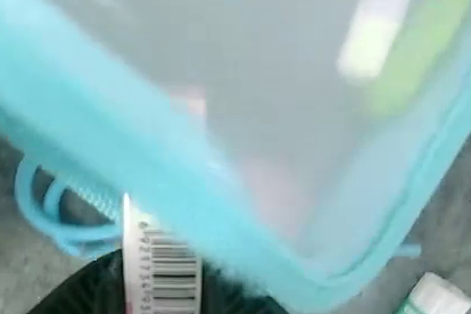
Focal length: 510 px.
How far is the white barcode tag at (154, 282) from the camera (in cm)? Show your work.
Physical size ≈ 1.8 cm
Endpoints: (124, 282), (201, 282)
Size in the image = 201 - 124 = 77 px
Distance from the camera = focal length * physical size / size in the image = 510 * 1.8 / 77 = 11.9 cm
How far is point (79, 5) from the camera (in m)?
0.171
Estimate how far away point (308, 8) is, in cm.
17.5
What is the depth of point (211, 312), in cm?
11.7
